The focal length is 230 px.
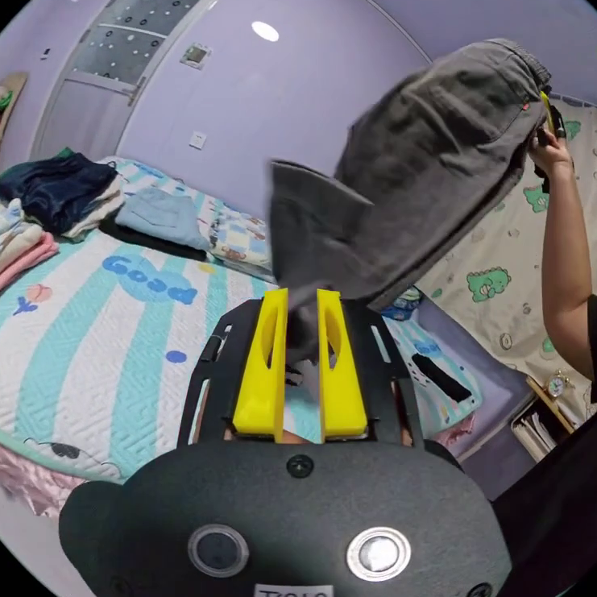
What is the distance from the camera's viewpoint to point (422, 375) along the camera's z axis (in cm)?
112.0

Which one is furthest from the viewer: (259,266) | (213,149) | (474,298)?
(213,149)

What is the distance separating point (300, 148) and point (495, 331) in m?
2.251

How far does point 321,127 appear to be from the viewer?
5.922 feet

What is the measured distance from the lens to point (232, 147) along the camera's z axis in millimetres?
1714

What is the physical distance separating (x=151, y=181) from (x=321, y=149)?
61.97 inches

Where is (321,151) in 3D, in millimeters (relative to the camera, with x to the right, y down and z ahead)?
(224, -1461, 1952)

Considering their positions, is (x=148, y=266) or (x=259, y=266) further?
(x=259, y=266)

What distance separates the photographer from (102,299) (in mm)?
439

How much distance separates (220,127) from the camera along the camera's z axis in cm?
157.8

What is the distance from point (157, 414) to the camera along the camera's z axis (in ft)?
1.066

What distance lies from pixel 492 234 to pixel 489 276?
0.341 metres

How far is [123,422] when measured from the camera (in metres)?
0.272

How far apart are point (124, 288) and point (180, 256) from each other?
0.337 meters

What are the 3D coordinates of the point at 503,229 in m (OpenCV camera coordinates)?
(1.509, -0.497, 1.188)

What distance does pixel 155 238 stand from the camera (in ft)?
2.498

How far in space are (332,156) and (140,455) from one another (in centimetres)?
249.9

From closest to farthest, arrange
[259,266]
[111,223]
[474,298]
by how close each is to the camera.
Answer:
[111,223], [259,266], [474,298]

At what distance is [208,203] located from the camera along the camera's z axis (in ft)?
5.360

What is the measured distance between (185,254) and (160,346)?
49.9cm

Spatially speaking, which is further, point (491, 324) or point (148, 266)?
point (491, 324)

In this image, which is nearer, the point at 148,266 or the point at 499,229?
the point at 148,266

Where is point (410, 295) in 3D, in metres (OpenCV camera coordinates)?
(0.913, -0.022, 1.709)
